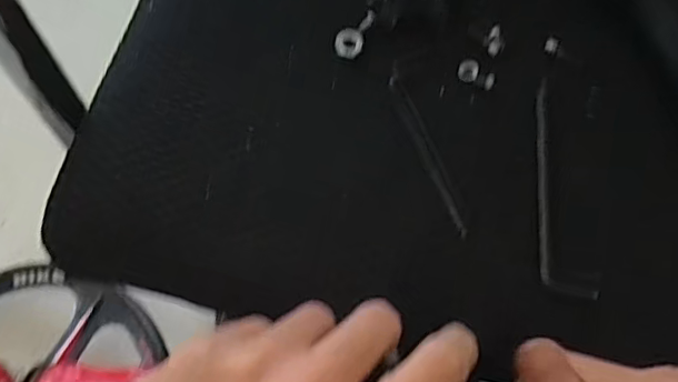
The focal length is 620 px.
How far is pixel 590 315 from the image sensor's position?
32.4 cm

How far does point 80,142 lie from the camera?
384 millimetres

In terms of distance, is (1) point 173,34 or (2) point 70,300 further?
(2) point 70,300

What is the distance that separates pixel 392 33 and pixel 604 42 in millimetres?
126

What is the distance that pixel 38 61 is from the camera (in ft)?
1.159

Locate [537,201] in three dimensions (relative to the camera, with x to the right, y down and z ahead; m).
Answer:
(0.110, 0.006, 0.345)

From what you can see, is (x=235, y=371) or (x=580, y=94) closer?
(x=235, y=371)

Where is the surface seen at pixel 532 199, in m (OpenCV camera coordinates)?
(0.108, 0.005, 0.345)

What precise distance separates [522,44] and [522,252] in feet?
0.428

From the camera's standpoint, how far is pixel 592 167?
0.346 m

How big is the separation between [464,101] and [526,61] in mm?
45

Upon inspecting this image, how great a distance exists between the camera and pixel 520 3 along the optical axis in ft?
1.270

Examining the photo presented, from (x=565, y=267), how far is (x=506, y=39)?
14.4 centimetres

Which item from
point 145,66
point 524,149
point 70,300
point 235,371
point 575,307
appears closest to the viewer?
point 235,371

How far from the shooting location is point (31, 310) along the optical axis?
764 millimetres

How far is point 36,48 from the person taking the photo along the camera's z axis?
0.349 m

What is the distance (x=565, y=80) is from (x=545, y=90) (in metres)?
0.014

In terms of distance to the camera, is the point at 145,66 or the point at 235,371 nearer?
the point at 235,371

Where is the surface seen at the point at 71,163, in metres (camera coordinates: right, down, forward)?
(-0.165, -0.017, 0.382)

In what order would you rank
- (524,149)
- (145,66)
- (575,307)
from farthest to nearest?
1. (145,66)
2. (524,149)
3. (575,307)

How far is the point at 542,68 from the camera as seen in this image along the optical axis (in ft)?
1.217

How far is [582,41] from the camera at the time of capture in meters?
0.371

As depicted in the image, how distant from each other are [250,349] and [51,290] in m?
0.651
